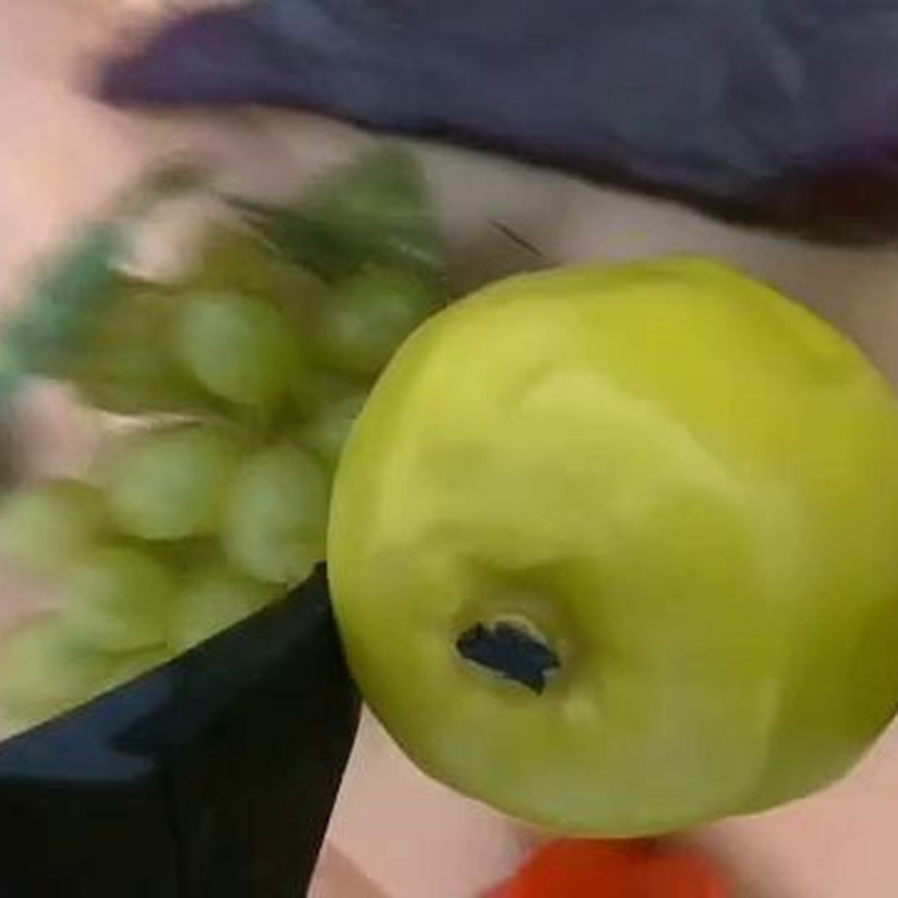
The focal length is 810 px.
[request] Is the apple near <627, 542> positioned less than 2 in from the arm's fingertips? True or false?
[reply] true
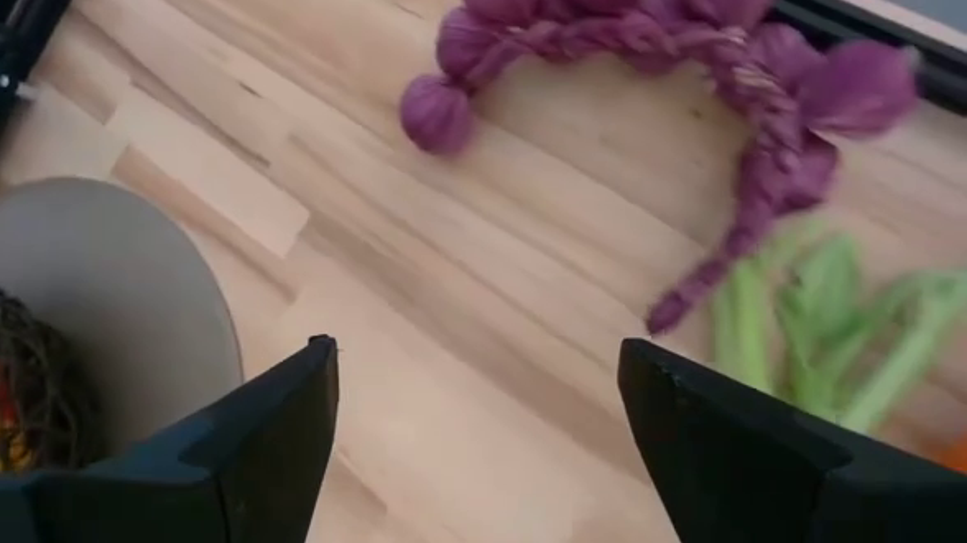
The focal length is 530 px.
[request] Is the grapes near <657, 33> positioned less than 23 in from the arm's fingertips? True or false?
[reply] true
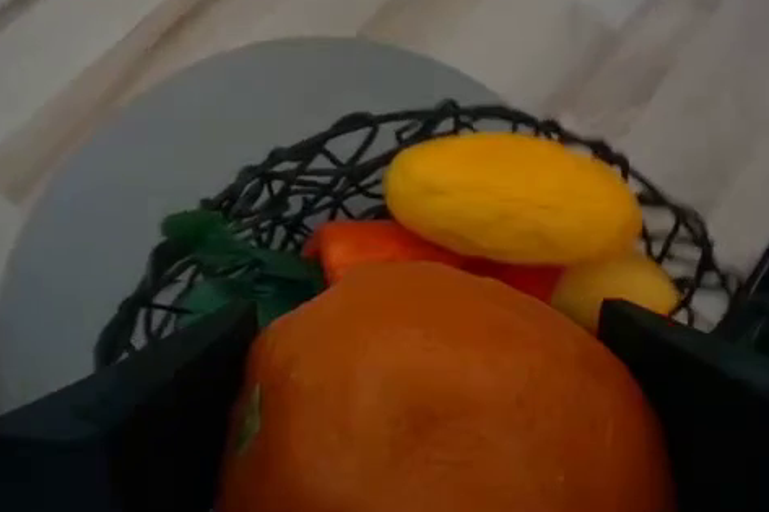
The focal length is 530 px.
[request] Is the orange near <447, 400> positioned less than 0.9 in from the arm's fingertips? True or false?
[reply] false
